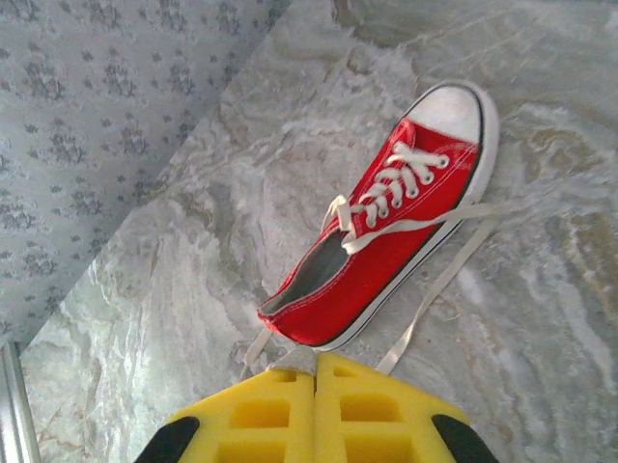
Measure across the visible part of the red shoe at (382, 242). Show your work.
True size: about 23.4 cm
Edges: (301, 342), (494, 106)
Apparent size = sqrt((494 - 301)^2 + (342 - 106)^2) = 305 px
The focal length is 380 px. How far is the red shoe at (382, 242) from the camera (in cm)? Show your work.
Distance from the camera = focal length * true size / apparent size = 380 * 23.4 / 305 = 29.2 cm
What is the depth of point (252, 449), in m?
0.059
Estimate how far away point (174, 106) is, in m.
0.574
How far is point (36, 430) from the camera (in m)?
0.464
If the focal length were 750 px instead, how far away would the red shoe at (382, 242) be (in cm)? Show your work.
Distance from the camera = focal length * true size / apparent size = 750 * 23.4 / 305 = 57.5 cm
